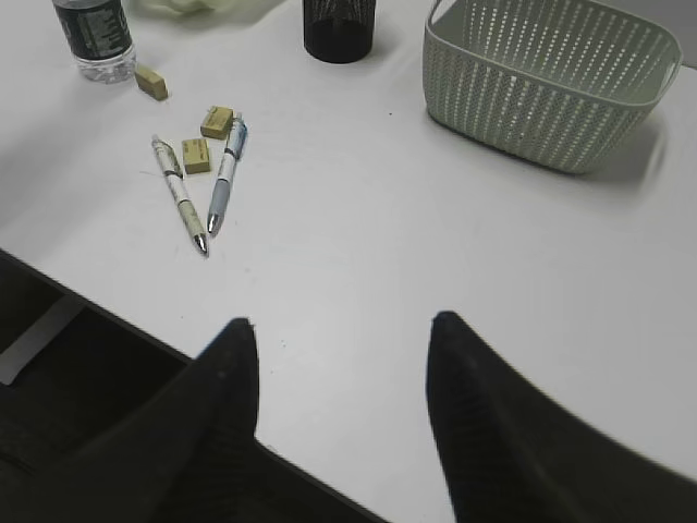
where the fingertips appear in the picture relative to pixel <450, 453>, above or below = above
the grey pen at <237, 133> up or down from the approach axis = down
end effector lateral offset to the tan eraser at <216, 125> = 4.4 in to the left
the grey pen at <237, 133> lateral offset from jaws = 3.6 in to the left
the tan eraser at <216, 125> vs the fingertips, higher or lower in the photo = higher
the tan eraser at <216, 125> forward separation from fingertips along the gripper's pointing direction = 15.5 in
